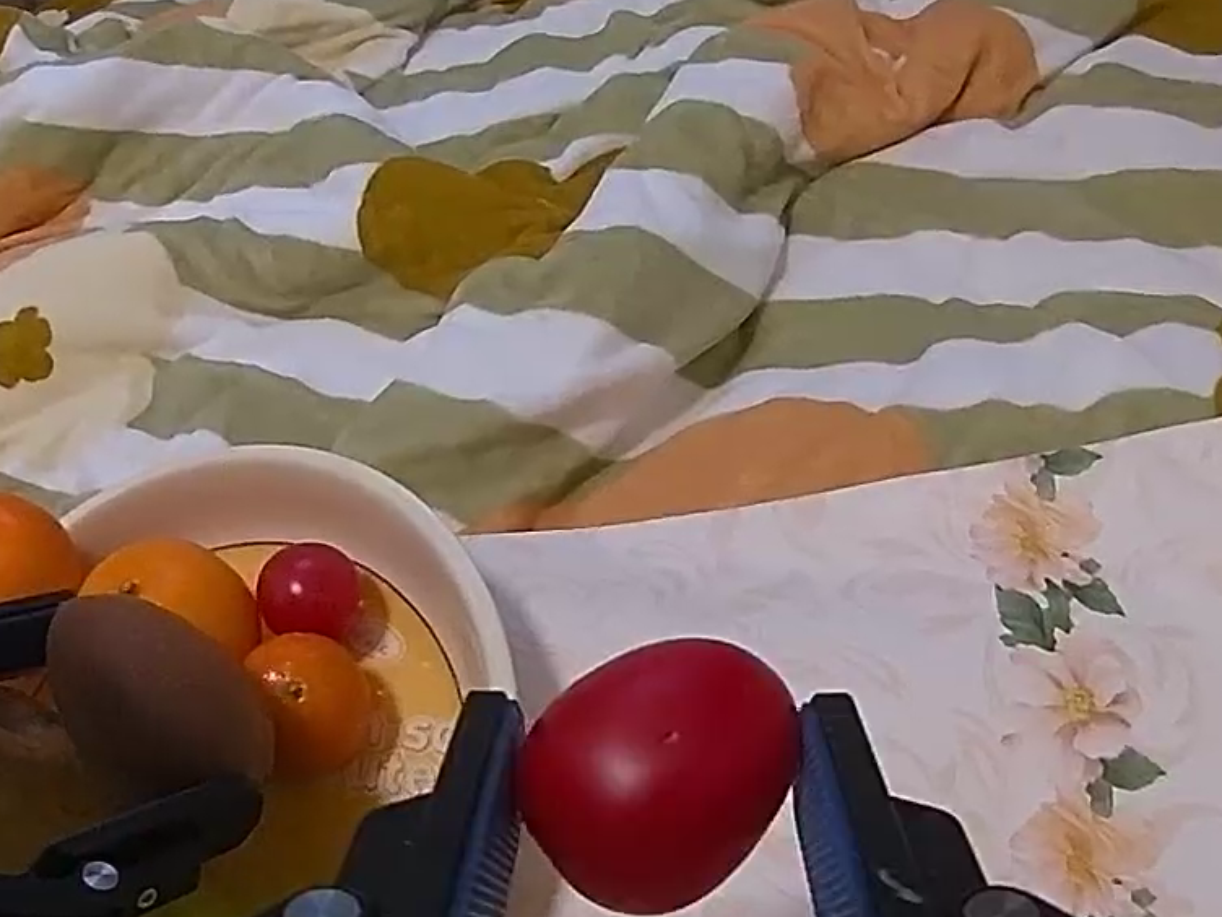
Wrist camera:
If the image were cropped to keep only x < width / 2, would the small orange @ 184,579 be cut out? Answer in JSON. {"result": "no"}
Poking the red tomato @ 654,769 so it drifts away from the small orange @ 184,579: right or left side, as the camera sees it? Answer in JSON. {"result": "left"}
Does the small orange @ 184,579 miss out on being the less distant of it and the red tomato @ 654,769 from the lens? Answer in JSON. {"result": "yes"}
